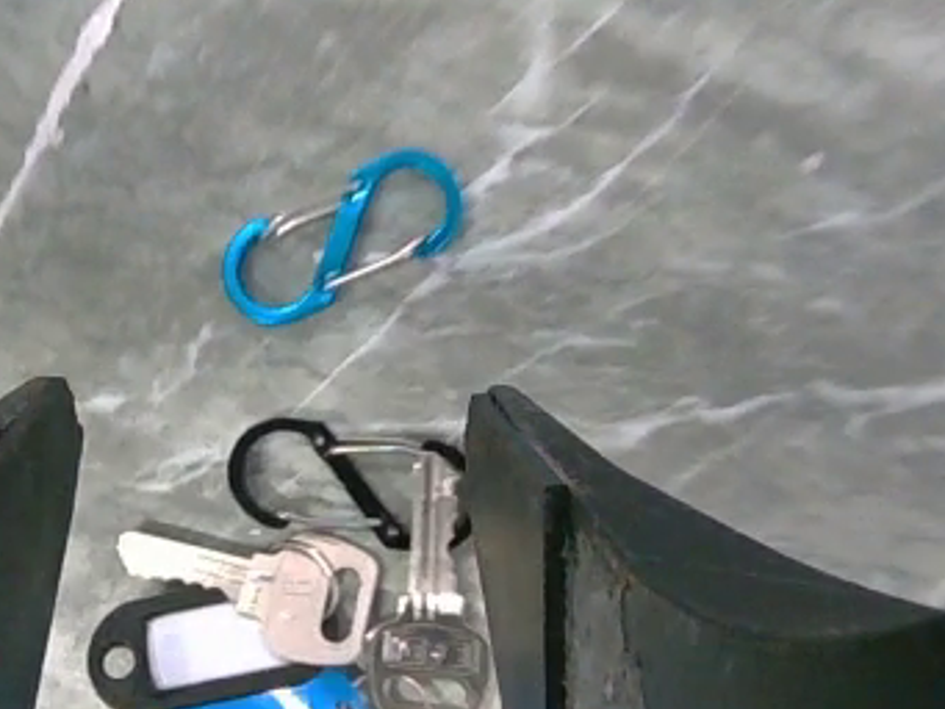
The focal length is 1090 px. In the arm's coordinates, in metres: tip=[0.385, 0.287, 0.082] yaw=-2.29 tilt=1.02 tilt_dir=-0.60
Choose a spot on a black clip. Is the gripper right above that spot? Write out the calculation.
Black clip: pixel (331, 447)
Where the gripper would land: (367, 401)
Error right in the image ≈ -0.007 m
Error up in the image ≈ -0.009 m
Image right, in the arm's axes = (cos(yaw), sin(yaw)) = (cos(-2.29), sin(-2.29)) = (-0.659, -0.752)
Image up, in the arm's axes = (-sin(yaw), cos(yaw)) = (0.752, -0.659)
Move = error right · image right + error up · image up = -0.007 · (-0.659, -0.752) + (-0.009) · (0.752, -0.659) = (-0.002, 0.011) m
New position = tip + move = (0.385, 0.287) + (-0.002, 0.011) = (0.383, 0.298) m
Length of the move = √((-0.002)² + 0.011²) = 0.011 m
Lined up (within 0.02 m)? 0.011 < 0.02, so yes
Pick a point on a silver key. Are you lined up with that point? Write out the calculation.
Silver key: pixel (306, 585)
Where the gripper would land: (367, 401)
Error right in the image ≈ -0.012 m
Error up in the image ≈ -0.036 m
Image right, in the arm's axes = (cos(yaw), sin(yaw)) = (cos(-2.29), sin(-2.29)) = (-0.659, -0.752)
Image up, in the arm's axes = (-sin(yaw), cos(yaw)) = (0.752, -0.659)
Move = error right · image right + error up · image up = -0.012 · (-0.659, -0.752) + (-0.036) · (0.752, -0.659) = (-0.019, 0.033) m
New position = tip + move = (0.385, 0.287) + (-0.019, 0.033) = (0.366, 0.320) m
Length of the move = √((-0.019)² + 0.033²) = 0.038 m
Lined up (within 0.02 m)? 0.038 ≥ 0.02, so no
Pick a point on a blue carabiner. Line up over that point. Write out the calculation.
Blue carabiner: pixel (350, 211)
Where the gripper would land: (367, 401)
Error right in the image ≈ -0.002 m
Error up in the image ≈ 0.038 m
Image right, in the arm's axes = (cos(yaw), sin(yaw)) = (cos(-2.29), sin(-2.29)) = (-0.659, -0.752)
Image up, in the arm's axes = (-sin(yaw), cos(yaw)) = (0.752, -0.659)
Move = error right · image right + error up · image up = -0.002 · (-0.659, -0.752) + 0.038 · (0.752, -0.659) = (0.030, -0.024) m
New position = tip + move = (0.385, 0.287) + (0.030, -0.024) = (0.415, 0.263) m
Length of the move = √(0.030² + (-0.024)²) = 0.038 m
Lined up already (within 0.02 m)? 0.038 ≥ 0.02, so no
